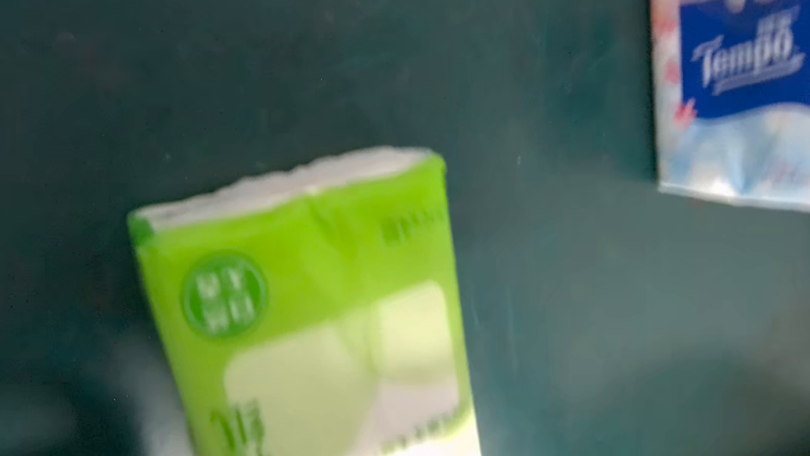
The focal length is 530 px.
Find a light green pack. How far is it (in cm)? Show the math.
Pixel: (319, 393)
Edge pixels: (192, 443), (467, 364)
Apparent span = sqrt((467 - 192)^2 + (443 - 364)^2) = 286 px
Physical span ≈ 4.7 cm
Distance from the camera = focal length * physical span / apparent span = 530 * 4.7 / 286 = 8.7 cm
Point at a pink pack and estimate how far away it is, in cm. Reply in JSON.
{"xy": [785, 33], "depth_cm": 11.4}
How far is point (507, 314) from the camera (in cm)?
13.9
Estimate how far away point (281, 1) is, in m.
0.10
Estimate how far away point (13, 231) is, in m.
0.09
